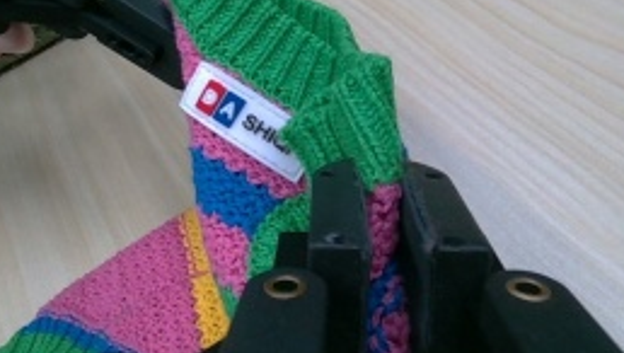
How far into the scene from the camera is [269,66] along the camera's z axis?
127mm

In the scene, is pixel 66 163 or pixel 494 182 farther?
pixel 66 163

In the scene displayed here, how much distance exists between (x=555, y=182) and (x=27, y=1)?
0.19m

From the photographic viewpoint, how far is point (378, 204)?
9.7cm

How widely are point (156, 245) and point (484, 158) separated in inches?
5.28

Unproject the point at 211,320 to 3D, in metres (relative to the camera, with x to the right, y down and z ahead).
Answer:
(-0.034, 0.049, 0.182)

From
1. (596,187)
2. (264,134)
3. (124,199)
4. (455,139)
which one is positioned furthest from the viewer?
(124,199)

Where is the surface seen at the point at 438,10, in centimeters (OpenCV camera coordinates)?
(6.5, -8.4, 26.3)

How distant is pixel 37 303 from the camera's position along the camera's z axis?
221mm

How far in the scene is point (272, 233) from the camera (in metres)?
0.12

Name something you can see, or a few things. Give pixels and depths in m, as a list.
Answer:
- white label (240,124): 0.126 m

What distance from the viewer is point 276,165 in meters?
0.12

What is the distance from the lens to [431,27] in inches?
10.15

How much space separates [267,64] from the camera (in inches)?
5.01

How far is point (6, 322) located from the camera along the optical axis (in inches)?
8.66

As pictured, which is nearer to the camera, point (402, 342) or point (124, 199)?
point (402, 342)

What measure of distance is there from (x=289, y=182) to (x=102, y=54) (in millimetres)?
231

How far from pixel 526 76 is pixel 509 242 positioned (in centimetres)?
8.2
